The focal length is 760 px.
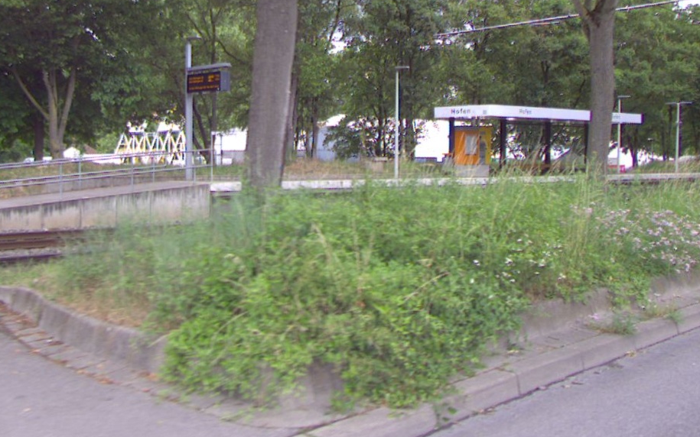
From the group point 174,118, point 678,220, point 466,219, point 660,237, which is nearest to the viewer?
point 466,219

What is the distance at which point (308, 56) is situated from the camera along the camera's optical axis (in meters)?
27.0

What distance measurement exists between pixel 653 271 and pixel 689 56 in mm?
44993

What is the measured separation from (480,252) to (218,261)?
2.41 meters

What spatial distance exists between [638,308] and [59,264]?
5534mm

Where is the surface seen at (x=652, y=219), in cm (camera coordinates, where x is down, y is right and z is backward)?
(-1, 363, -1003)

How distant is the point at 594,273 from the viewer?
762 centimetres

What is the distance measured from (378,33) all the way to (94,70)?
15.8 meters

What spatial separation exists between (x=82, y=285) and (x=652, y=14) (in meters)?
48.6

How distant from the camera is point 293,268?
514 cm

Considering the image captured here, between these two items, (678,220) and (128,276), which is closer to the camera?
(128,276)

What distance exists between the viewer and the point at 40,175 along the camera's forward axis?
19805 mm

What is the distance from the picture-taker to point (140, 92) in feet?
81.0

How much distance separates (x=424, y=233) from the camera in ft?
21.2

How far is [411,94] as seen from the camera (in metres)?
34.2

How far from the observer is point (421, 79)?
1367 inches

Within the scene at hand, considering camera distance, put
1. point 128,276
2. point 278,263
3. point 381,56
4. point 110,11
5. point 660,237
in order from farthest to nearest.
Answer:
1. point 381,56
2. point 110,11
3. point 660,237
4. point 128,276
5. point 278,263

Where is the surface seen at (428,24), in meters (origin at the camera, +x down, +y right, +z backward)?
(-7.85, 3.18, -32.45)

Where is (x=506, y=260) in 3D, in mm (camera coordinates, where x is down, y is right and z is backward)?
(322, 1232, -6465)

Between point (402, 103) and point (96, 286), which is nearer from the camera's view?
point (96, 286)

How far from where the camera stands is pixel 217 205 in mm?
5556

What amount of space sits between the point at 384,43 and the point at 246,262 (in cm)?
2924

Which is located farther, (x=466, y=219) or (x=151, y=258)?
(x=466, y=219)
